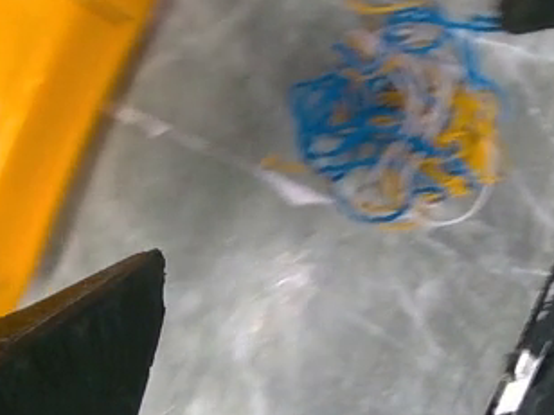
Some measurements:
**Question:** Distance, the spot at pixel x=301, y=300 to the spot at pixel x=346, y=270 (cm)?
**Answer:** 2.1 centimetres

**Question:** depth from camera for the spot at pixel x=301, y=300
(Unit: cm)
**Answer:** 27.6 centimetres

**Question:** What depth does the camera see the spot at pixel x=117, y=180 at (cm)?
**Answer:** 26.0 centimetres

**Question:** Is the spot at pixel x=502, y=365 at less than 60 centimetres from the camera? (Y/N)
**Answer:** Y

**Question:** Say how far the spot at pixel x=409, y=164 is from the spot at pixel x=348, y=406. (Unit: cm)
**Answer:** 10.1 centimetres

**Question:** How far from the camera would you say the spot at pixel x=346, y=270 is (cm)?
**Answer:** 27.7 centimetres

**Question:** Is the spot at pixel x=297, y=151 less than 20 centimetres out from the lens? (Y/N)
**Answer:** N

